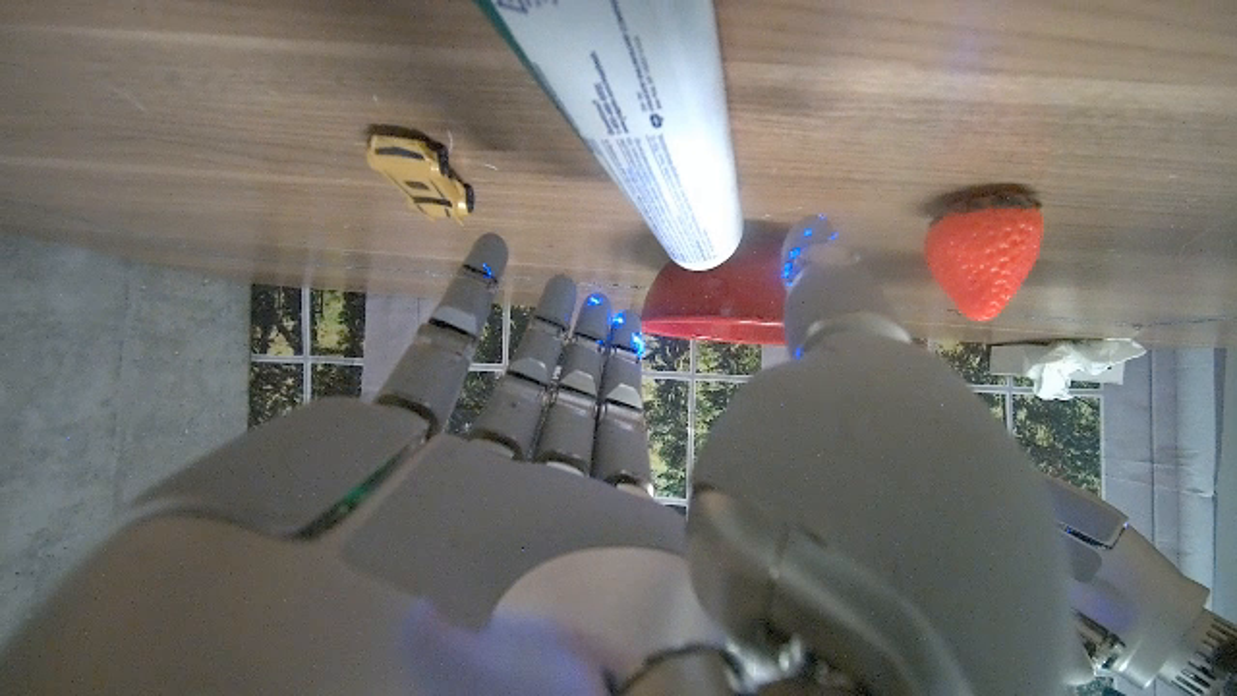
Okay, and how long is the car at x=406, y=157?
2.2 in
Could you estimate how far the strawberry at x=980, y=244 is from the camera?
7.2 in
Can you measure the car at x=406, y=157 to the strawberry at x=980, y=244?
9.6 in
